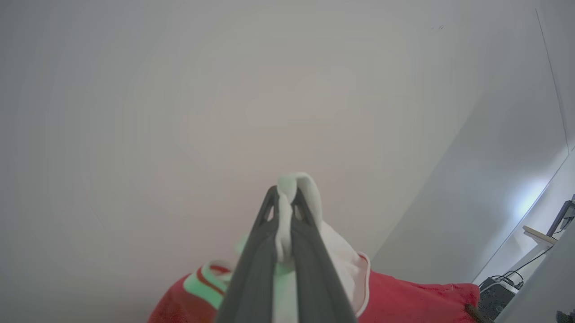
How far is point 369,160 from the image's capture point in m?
0.431

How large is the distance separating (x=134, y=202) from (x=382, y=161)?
43.1cm

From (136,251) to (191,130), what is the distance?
0.192m

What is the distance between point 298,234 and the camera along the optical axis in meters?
0.075

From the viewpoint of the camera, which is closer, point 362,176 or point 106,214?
point 106,214

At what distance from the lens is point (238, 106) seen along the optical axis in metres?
0.293

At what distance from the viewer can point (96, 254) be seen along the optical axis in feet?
0.934

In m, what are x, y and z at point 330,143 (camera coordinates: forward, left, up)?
(0.377, -0.073, 0.047)

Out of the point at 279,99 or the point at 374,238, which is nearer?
the point at 279,99

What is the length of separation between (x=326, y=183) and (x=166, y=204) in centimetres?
26.1

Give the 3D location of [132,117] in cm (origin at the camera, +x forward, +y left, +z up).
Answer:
(24.9, 17.9, 6.1)

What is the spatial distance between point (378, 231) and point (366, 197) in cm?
11.6

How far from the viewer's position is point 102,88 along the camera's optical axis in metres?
0.229

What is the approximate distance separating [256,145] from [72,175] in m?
0.222

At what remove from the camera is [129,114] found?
0.246 meters

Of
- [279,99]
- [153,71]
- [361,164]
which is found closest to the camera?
[153,71]

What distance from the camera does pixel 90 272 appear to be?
0.947 ft

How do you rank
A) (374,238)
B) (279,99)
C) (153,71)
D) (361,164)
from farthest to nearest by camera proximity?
1. (374,238)
2. (361,164)
3. (279,99)
4. (153,71)

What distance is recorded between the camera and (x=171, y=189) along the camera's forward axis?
0.969ft

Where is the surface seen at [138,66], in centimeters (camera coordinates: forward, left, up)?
(23.7, 16.5, 11.6)

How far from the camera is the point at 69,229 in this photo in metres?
0.263

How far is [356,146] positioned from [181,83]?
0.298 meters

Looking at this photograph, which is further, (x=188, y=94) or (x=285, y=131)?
(x=285, y=131)
